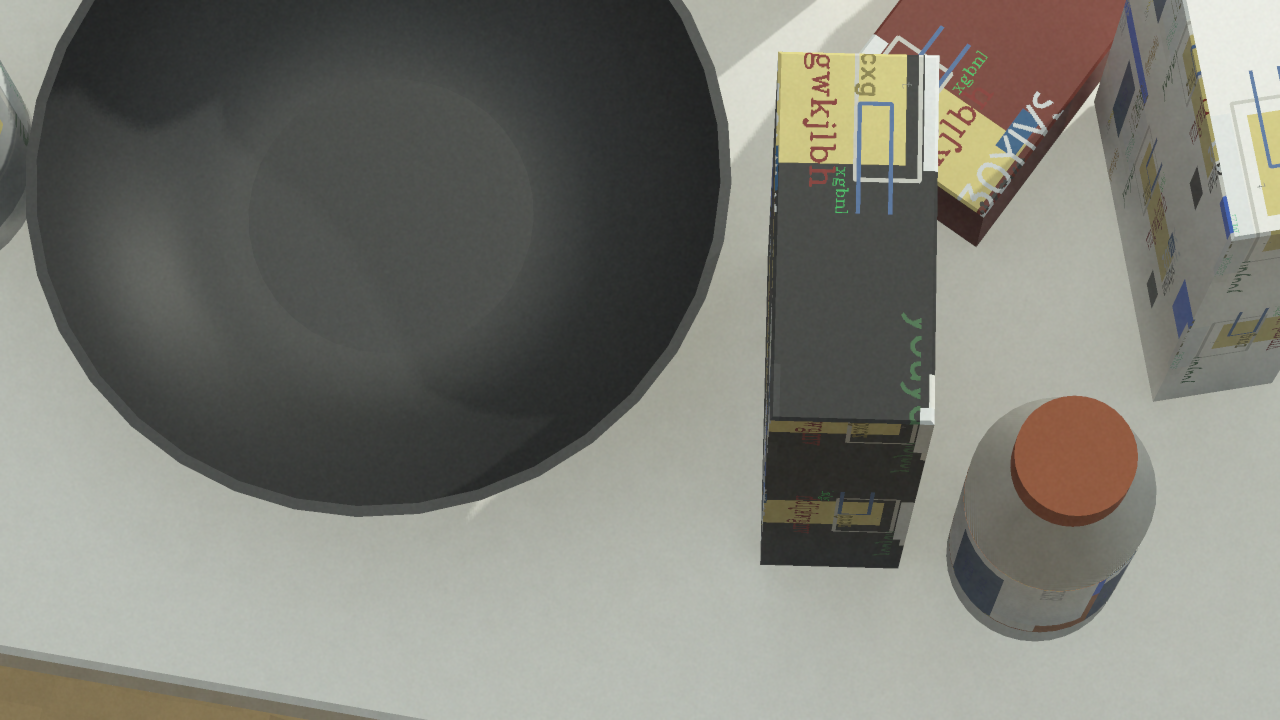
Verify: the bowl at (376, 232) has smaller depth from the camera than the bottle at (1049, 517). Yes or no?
no

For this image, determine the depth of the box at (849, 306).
I'd estimate 86.0 cm.

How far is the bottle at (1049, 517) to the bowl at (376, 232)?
Just about 23.5 cm.

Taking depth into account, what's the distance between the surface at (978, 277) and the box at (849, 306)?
About 18.9 cm, straight-line.

